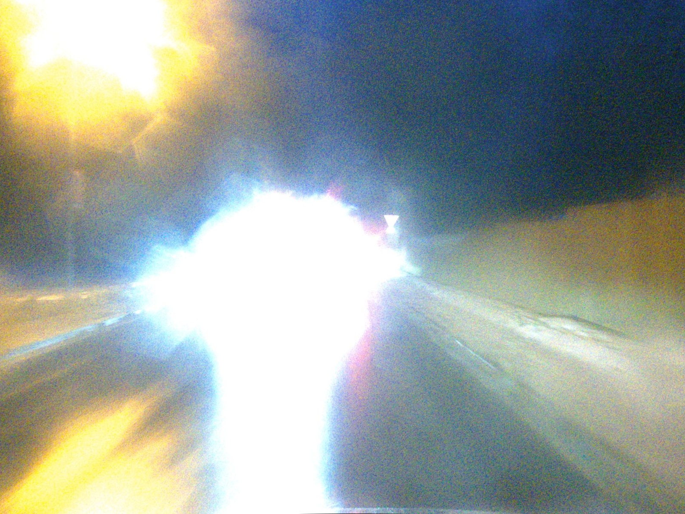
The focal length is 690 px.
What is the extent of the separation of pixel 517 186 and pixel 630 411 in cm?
4087

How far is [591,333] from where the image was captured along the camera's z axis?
11.2 meters

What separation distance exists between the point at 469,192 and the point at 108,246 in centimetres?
2803

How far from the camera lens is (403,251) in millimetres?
40335

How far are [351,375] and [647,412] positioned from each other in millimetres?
3528

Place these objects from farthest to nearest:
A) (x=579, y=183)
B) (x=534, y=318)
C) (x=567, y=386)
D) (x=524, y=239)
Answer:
(x=579, y=183)
(x=524, y=239)
(x=534, y=318)
(x=567, y=386)

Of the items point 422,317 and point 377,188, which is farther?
point 377,188

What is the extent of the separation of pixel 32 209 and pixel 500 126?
1364 inches

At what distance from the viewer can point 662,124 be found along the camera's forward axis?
37692 millimetres

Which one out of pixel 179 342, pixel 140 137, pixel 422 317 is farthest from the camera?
pixel 140 137

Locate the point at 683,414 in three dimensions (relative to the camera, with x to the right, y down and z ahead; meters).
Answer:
(3.11, 1.37, 6.27)

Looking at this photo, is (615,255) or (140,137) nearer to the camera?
(615,255)

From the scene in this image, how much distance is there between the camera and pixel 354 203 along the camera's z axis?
1590 inches

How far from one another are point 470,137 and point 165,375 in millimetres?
47980

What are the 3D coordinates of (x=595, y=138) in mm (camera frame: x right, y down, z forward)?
(15178, -6751, 41189)

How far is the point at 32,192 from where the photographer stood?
5177cm

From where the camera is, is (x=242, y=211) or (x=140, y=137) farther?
(x=140, y=137)

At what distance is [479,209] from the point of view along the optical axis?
39.9 meters

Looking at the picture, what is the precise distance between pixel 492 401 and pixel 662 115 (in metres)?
35.4

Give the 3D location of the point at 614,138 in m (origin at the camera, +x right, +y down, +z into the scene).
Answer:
(16.84, -7.00, 42.48)

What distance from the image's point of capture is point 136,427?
617 cm

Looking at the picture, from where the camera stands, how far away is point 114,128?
53525 millimetres

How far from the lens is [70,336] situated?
1157 centimetres
